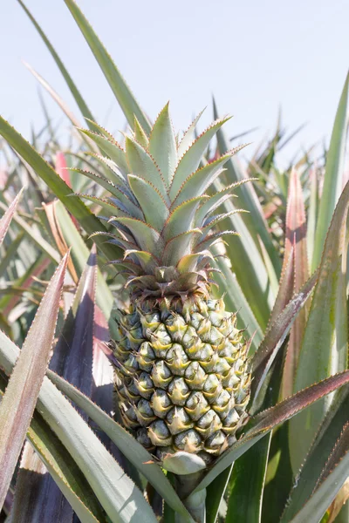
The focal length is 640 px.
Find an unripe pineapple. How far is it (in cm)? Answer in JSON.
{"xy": [174, 293], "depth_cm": 59.0}
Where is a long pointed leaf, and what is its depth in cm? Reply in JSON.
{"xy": [123, 443], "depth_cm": 55.5}
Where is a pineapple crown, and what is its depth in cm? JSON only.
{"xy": [162, 206], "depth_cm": 59.5}
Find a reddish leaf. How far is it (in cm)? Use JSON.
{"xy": [297, 275], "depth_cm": 77.6}
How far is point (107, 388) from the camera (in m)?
0.72
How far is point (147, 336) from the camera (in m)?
0.57
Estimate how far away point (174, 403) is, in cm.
56.1
